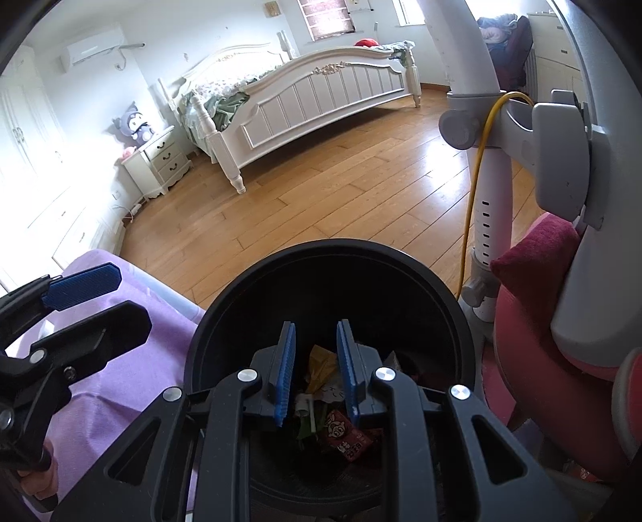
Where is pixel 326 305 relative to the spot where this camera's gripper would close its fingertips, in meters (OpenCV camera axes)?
(0.015, 0.012, 0.192)

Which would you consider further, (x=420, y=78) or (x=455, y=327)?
(x=420, y=78)

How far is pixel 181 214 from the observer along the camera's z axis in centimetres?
162.1

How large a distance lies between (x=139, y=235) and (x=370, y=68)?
7.645 feet

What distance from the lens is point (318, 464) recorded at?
0.932ft

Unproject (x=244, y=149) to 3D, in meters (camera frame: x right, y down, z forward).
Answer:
(-0.427, -0.726, 1.353)

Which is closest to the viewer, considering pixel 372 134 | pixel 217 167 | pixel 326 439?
pixel 326 439

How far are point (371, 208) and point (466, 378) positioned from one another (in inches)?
35.99

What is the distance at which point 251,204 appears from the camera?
1.324 meters

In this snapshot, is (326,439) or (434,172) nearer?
(326,439)

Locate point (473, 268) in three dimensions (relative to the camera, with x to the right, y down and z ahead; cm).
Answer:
(28.0, 0.0, 37.2)

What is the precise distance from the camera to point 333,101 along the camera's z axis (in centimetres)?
145.9

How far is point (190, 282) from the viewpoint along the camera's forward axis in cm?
104.3

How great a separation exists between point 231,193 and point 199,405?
5.336 feet

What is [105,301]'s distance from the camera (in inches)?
7.04

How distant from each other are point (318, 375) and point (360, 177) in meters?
1.042

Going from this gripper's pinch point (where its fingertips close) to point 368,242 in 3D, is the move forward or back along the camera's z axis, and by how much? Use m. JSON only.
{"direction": "forward", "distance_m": 0.128}

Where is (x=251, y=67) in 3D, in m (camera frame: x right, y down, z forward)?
(-0.863, -2.766, 2.503)

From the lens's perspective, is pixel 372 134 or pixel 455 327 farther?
pixel 372 134

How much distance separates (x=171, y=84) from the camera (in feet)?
7.059

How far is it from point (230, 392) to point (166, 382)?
0.598 feet

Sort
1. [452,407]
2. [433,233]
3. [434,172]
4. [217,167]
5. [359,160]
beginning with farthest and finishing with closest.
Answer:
[217,167] → [359,160] → [434,172] → [433,233] → [452,407]

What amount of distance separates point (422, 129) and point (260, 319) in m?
1.749

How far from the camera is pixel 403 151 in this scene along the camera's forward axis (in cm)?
126.7

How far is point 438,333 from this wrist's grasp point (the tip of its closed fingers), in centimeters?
14.2

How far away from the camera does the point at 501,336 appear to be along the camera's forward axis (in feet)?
0.700

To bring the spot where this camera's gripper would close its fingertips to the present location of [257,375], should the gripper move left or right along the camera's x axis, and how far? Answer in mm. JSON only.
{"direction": "left", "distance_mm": 20}
